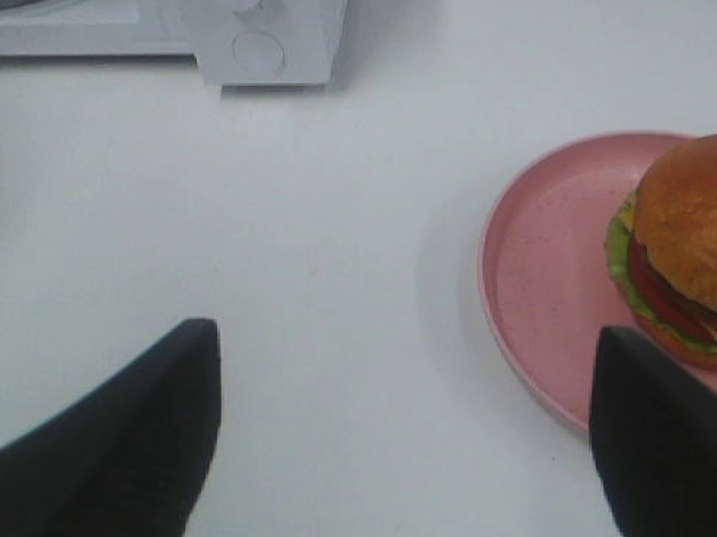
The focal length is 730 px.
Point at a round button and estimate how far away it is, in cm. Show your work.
Location: (257, 51)
Edge pixels: (233, 52), (283, 52)
Apparent size = 283 − 233 = 50 px
Actual size ≈ 3.4 cm
Distance = focal length × actual size / apparent size = 730 × 3.4 / 50 = 49.6 cm
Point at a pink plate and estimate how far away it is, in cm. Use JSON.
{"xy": [551, 297], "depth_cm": 40.4}
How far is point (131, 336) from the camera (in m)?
0.408
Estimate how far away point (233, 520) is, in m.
0.341
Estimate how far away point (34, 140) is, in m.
0.515
